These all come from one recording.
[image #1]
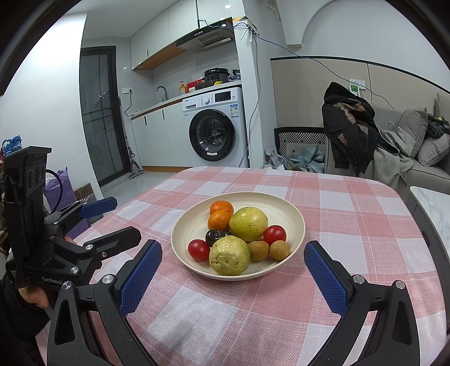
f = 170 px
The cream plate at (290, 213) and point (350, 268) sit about 13.0cm from each other.
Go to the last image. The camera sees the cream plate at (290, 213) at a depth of 26.3cm.
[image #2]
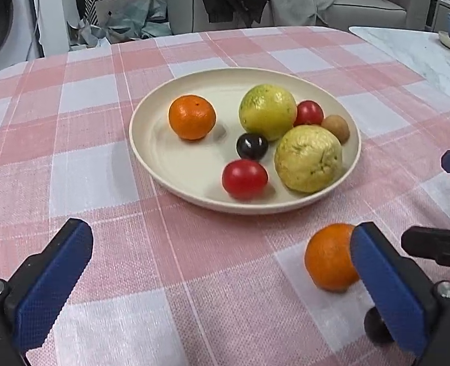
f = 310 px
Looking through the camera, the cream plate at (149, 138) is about 31.2cm away.
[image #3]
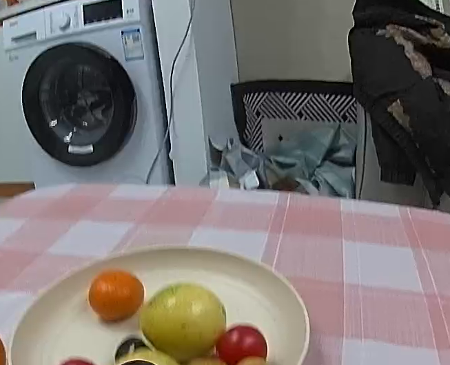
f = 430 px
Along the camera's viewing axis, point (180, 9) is 128.8cm out.
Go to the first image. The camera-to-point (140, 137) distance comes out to 204.5cm.
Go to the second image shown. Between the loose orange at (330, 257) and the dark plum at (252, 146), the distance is 13.4cm.
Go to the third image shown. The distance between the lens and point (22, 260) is 38.3cm.
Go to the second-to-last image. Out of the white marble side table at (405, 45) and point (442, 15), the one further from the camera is point (442, 15).
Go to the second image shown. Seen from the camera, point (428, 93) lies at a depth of 43.7cm.
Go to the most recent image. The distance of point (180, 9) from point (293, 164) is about 68.8cm.
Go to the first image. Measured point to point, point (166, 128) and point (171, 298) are 193.7cm apart.
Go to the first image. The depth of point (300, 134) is 159.1cm.
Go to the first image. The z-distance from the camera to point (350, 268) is 16.2cm.
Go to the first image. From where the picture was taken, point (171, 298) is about 16.3cm away.
